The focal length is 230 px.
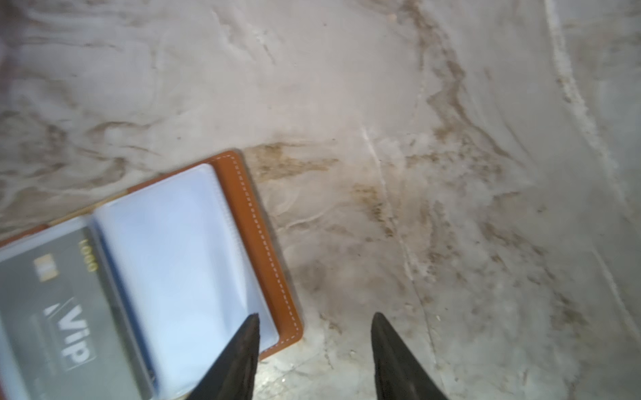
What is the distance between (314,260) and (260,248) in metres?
0.03

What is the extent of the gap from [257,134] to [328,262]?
7.9 cm

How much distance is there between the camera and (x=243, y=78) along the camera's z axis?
12.8cm

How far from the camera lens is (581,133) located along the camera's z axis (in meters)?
0.15

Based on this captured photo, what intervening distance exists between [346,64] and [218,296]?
14.1 centimetres

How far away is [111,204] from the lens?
115 mm

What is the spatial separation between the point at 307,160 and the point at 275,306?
0.08m

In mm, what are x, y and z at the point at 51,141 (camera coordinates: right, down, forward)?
(-144, -30, 118)

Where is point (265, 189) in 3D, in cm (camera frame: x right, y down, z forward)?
(-3.1, -0.5, 12.7)

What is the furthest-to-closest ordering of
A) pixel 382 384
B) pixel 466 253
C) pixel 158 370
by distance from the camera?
pixel 466 253 → pixel 158 370 → pixel 382 384

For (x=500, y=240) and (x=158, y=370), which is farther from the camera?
(x=500, y=240)

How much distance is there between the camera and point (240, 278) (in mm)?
121

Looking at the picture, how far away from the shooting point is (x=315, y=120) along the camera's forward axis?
13.1 cm

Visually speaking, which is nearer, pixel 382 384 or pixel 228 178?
pixel 382 384

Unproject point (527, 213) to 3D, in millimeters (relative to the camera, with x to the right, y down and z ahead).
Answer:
(126, 8, 141)

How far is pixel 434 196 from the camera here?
136mm

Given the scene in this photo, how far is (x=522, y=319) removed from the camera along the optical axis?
0.453 feet

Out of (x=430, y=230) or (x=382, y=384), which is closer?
(x=382, y=384)

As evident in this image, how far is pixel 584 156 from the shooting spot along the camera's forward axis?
0.477 ft

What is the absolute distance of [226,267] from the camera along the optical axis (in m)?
0.12

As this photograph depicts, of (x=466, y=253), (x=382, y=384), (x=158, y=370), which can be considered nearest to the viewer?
(x=382, y=384)

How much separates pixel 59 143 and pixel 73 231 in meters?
0.05

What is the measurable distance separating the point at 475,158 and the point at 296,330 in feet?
0.46
